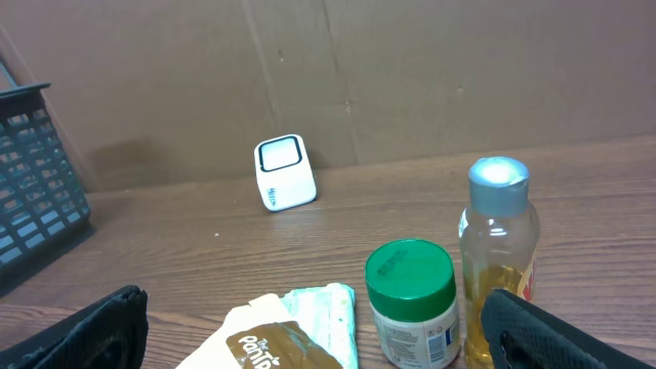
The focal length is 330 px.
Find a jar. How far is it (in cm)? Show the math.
Pixel: (408, 268)
Opposite edges: (373, 310), (457, 299)
Size in pixels = √((457 - 373)² + (310 - 299)²) = 85 px
Real size ≈ 5.9 cm
Distance = focal length · real size / size in pixels = 330 · 5.9 / 85 = 22.9 cm
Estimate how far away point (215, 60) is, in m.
0.637
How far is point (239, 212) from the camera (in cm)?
58.3
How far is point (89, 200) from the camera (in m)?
0.855
